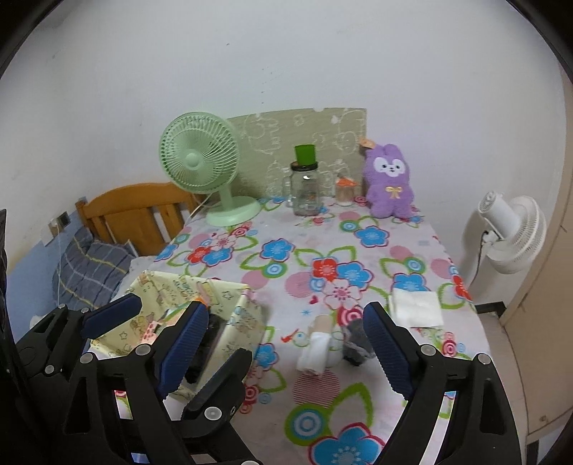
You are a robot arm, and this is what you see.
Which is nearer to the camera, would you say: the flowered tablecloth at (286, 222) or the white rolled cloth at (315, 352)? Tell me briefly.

That's the white rolled cloth.

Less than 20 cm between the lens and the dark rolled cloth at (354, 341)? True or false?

false

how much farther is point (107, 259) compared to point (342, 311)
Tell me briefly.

Just about 46.3 cm.

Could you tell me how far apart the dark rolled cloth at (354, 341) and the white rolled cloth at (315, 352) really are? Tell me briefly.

Straight line: 5.3 cm.

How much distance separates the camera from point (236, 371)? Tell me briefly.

I'd estimate 9.5 cm.

